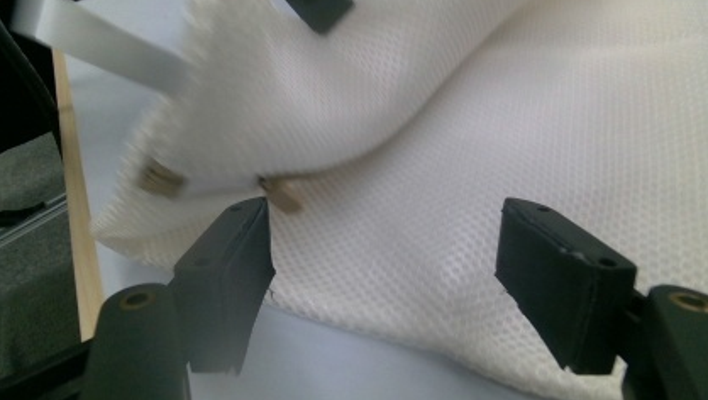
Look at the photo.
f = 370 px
**What's the camera's distance to the spot at pixel (x=348, y=21)?**
0.176 m

**Camera-wise, the bag @ (x=502, y=122) or the spot at pixel (x=568, y=16), which is closer?**
the bag @ (x=502, y=122)

**How much distance separates the camera from the spot at pixel (x=422, y=294)?**
0.154 m

**Camera-wise, the spot at pixel (x=456, y=192) or the spot at pixel (x=554, y=38), which is closer?**
the spot at pixel (x=456, y=192)

**Depth reading at the spot at pixel (x=446, y=248)?**
0.164 m

**How far does the camera sit from the spot at pixel (x=668, y=111)?**
0.188 m

